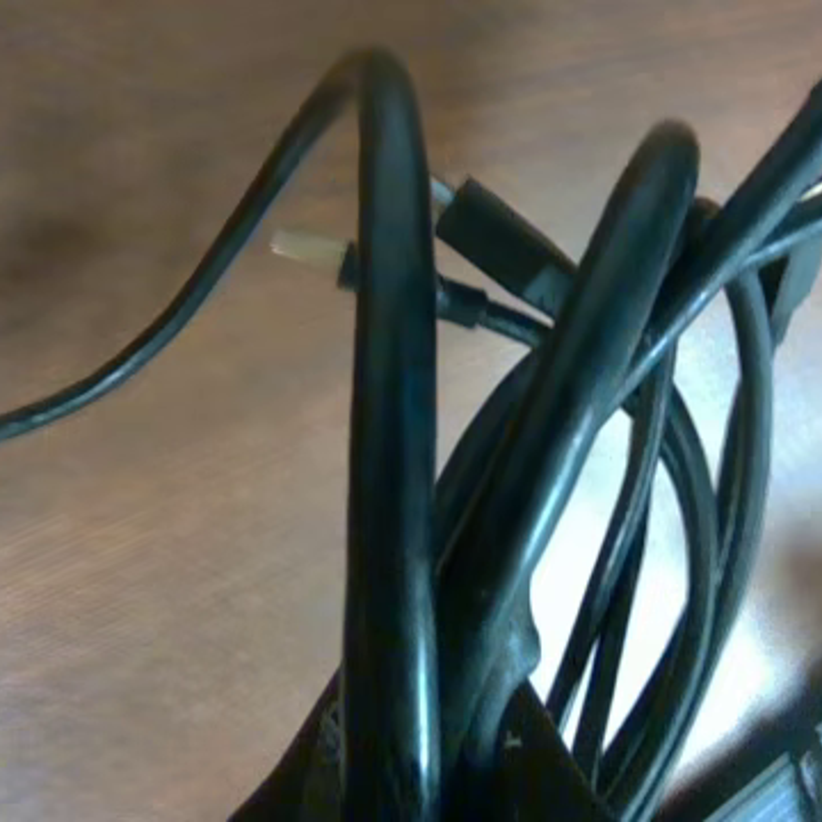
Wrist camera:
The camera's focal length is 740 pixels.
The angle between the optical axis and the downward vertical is 26 degrees.
